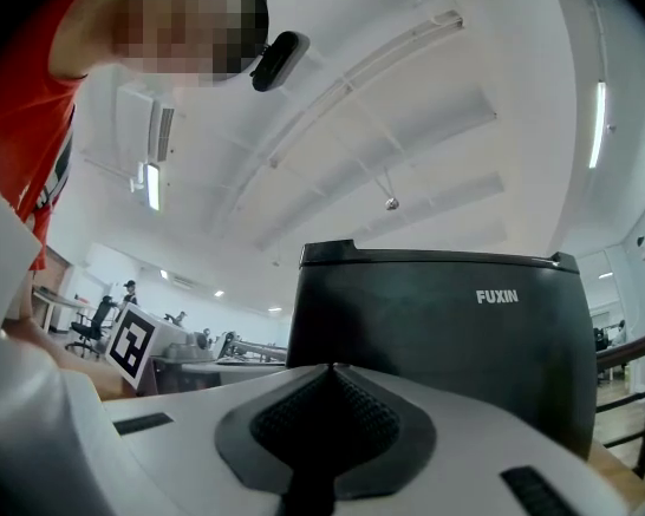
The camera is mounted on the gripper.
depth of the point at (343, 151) Maybe 2.50 m.
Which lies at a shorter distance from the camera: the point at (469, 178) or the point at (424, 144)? It's the point at (424, 144).
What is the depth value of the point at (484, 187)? I'd say 2.43 m.
